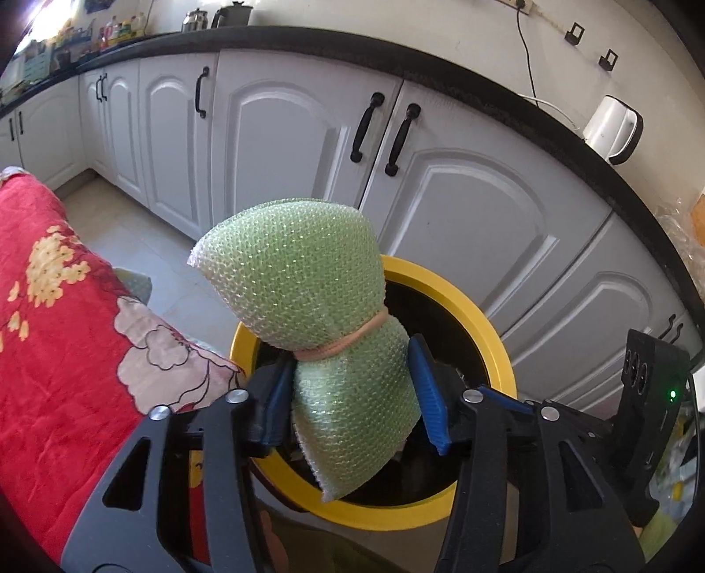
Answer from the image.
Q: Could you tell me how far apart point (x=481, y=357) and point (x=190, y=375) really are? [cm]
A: About 27.7 cm
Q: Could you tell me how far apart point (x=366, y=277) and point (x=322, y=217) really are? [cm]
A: About 2.9 cm
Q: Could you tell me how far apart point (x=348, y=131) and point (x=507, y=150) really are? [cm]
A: About 25.3 cm
